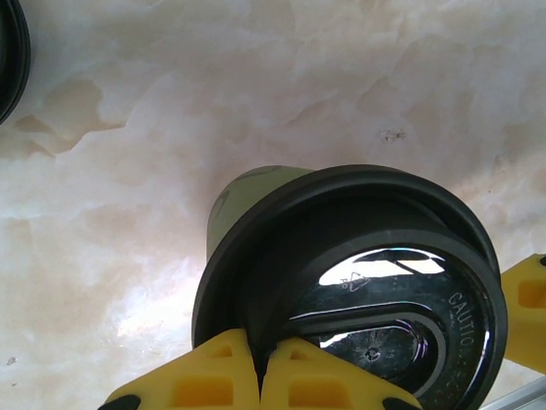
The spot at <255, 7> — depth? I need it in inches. The camera is 7.1 inches from the spot at <255, 7>.
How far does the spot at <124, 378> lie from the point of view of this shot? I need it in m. I'd estimate 0.208 meters.
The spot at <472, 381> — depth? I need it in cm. 10.5 centimeters from the camera.
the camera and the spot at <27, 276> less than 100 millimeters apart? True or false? False
